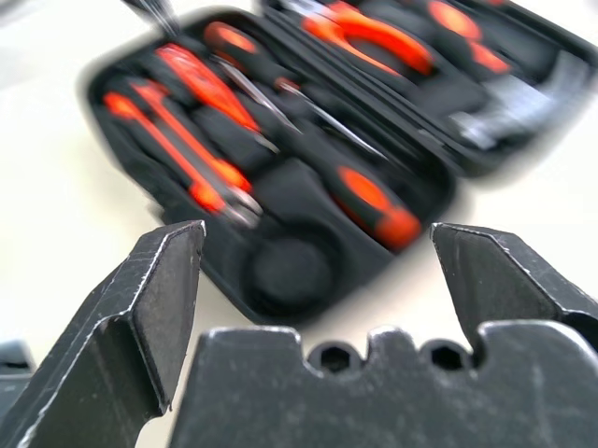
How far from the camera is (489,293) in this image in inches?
3.01

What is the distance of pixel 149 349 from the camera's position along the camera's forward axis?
0.204 ft

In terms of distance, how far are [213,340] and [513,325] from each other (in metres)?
0.043

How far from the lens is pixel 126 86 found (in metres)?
0.262

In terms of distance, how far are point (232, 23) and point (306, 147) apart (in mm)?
144

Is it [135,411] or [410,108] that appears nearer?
[135,411]

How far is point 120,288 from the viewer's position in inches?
2.45

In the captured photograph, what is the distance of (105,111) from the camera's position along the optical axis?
0.242 metres

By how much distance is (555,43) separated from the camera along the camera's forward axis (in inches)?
10.03

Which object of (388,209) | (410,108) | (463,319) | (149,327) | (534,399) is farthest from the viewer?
(410,108)

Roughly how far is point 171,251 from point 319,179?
0.142 meters

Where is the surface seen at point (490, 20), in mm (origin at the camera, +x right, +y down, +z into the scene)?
(143, -147, 272)

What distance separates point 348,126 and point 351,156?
0.025 m

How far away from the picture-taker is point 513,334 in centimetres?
5.2

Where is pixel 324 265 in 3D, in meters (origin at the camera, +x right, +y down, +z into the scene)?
(0.015, 0.023, 0.189)

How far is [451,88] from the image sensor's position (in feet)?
0.775

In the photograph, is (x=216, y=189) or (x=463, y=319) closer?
(x=463, y=319)

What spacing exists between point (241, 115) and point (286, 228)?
8.6 centimetres

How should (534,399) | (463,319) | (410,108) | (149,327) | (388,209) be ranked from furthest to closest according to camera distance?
(410,108) > (388,209) > (463,319) > (149,327) > (534,399)

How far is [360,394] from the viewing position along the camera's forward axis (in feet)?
0.144

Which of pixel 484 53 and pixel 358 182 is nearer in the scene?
pixel 358 182

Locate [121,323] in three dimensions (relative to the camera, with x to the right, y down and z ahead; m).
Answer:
(-0.027, 0.016, 0.058)

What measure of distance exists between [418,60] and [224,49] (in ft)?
0.453
